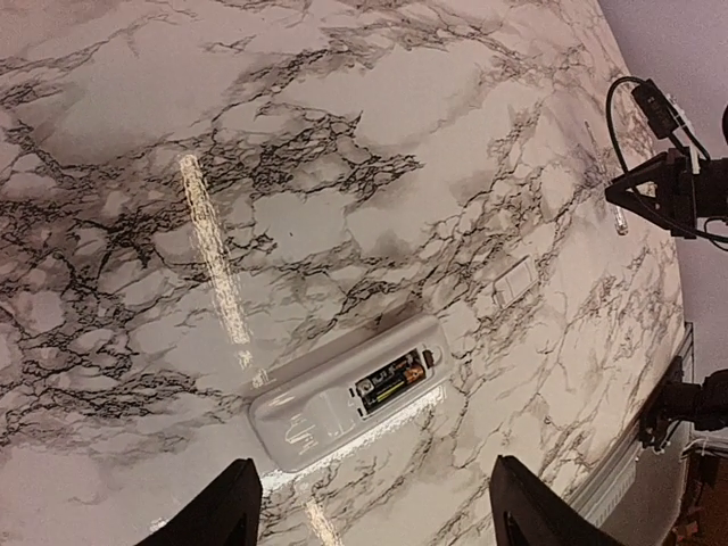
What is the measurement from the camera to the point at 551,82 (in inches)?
14.25

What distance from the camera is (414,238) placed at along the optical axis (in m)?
0.26

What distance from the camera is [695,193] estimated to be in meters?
0.26

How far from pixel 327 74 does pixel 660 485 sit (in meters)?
0.85

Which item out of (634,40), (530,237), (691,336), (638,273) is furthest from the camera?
(691,336)

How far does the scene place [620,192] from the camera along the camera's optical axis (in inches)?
13.15

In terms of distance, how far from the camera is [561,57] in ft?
1.26

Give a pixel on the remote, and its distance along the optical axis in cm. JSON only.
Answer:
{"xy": [312, 407], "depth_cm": 19.8}

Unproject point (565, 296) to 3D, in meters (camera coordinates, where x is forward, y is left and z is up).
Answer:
(0.345, -0.192, -0.015)

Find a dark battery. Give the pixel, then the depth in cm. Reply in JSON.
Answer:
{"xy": [390, 381], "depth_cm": 22.4}

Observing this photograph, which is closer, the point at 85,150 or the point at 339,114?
the point at 85,150

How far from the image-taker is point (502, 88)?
31.7 centimetres

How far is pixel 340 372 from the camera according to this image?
0.691 feet

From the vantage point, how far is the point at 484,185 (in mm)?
295

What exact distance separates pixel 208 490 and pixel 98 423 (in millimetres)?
142

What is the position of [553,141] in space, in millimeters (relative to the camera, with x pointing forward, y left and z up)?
(351, -189, 145)

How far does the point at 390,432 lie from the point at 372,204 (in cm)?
15.2

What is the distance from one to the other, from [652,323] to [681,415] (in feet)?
0.54

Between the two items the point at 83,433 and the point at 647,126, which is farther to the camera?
the point at 647,126
